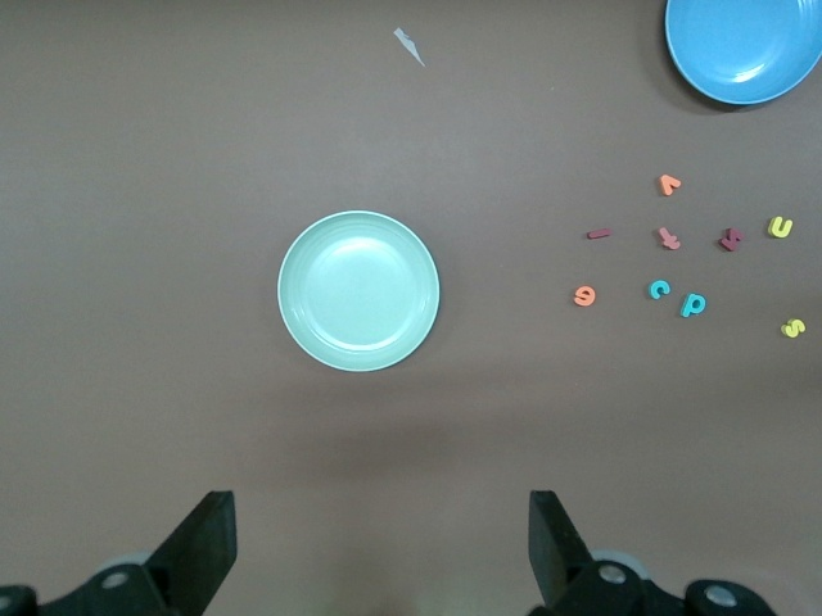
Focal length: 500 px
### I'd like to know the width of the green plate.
It measures about 0.198 metres.

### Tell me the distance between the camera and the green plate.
About 0.627 metres.

